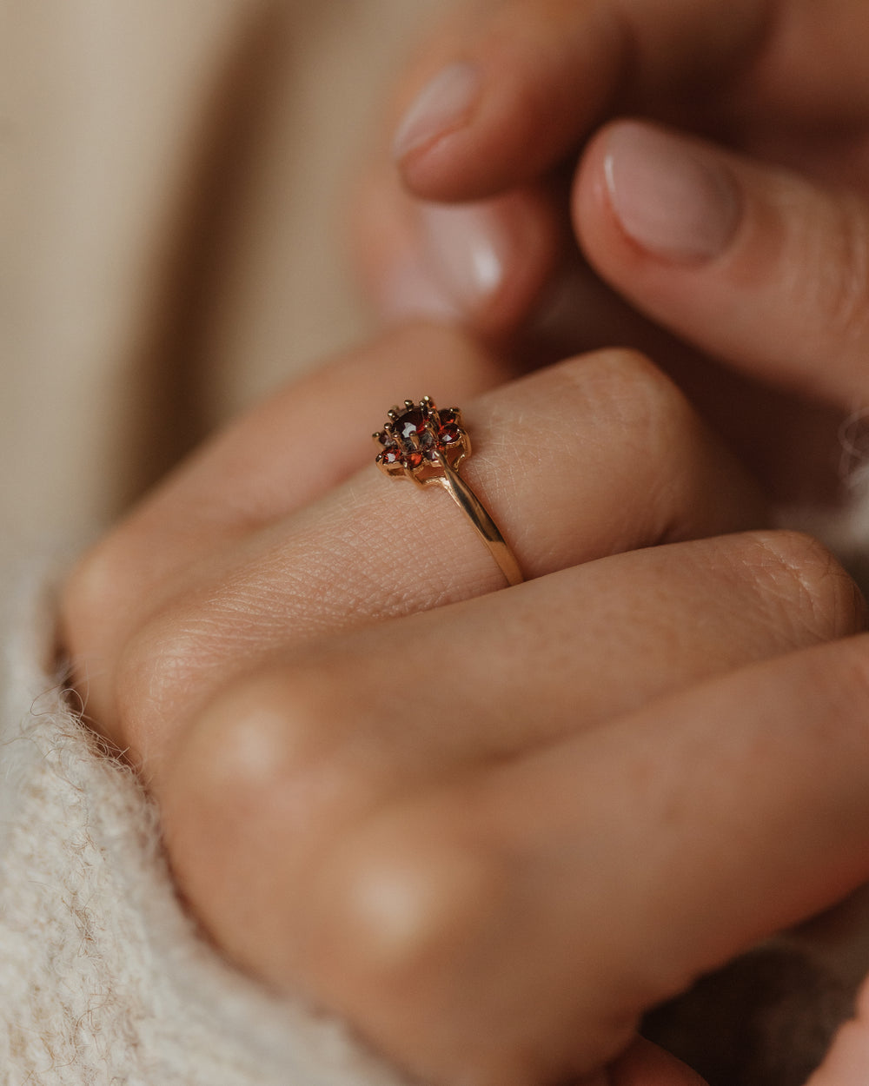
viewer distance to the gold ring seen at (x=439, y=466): 11.6 cm
